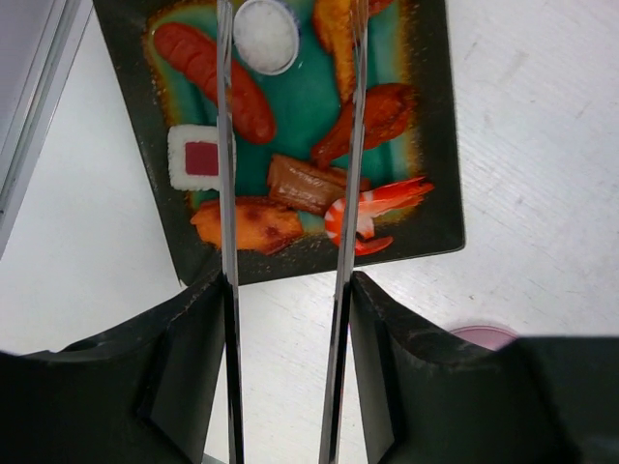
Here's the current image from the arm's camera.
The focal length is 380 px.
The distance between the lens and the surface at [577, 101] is 10.0 inches.
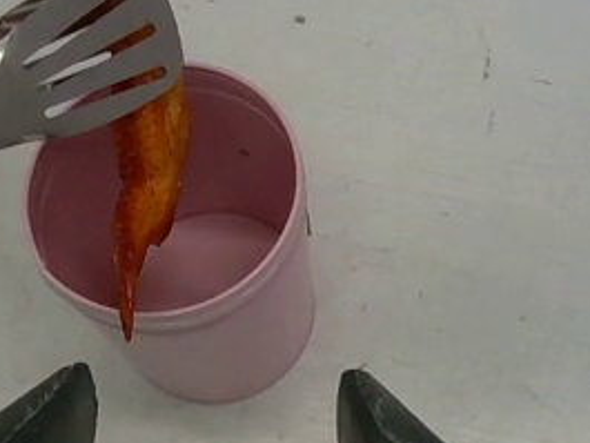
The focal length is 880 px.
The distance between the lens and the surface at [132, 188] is 11.6 inches.
